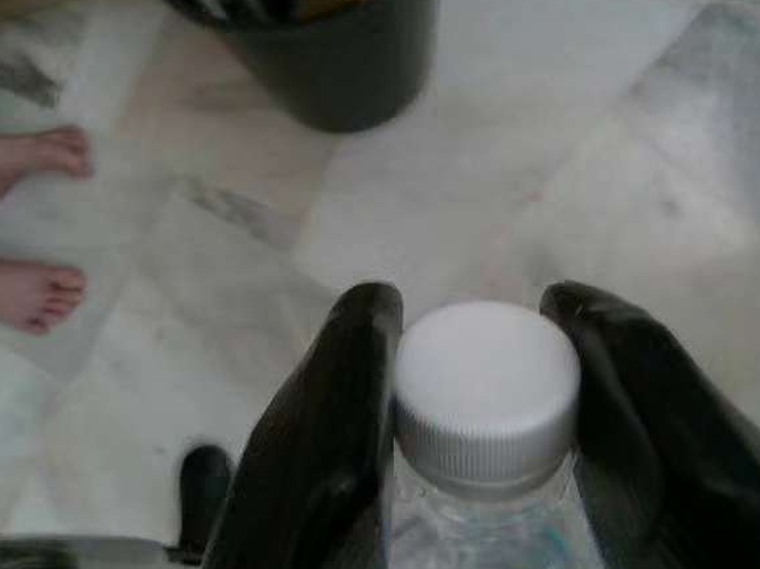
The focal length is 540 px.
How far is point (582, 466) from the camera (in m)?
0.07
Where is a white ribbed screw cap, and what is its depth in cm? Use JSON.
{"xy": [487, 399], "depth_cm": 7.1}
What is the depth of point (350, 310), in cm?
7.6
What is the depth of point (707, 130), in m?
0.67
